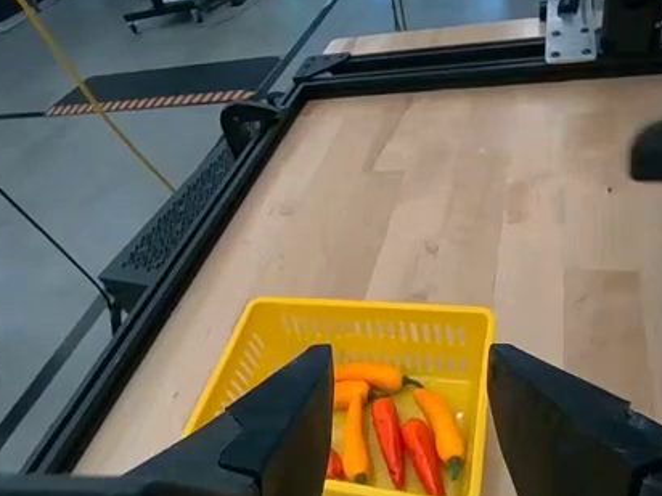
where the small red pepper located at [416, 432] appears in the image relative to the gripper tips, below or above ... Below.
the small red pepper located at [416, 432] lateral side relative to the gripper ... Right.
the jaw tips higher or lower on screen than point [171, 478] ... Higher.
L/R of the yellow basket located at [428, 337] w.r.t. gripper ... Right.
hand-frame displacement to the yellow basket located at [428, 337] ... Right: 2.6 cm, down: 7.8 cm and forward: 18.1 cm.
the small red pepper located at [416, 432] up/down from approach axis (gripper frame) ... Down: 12.0 cm.
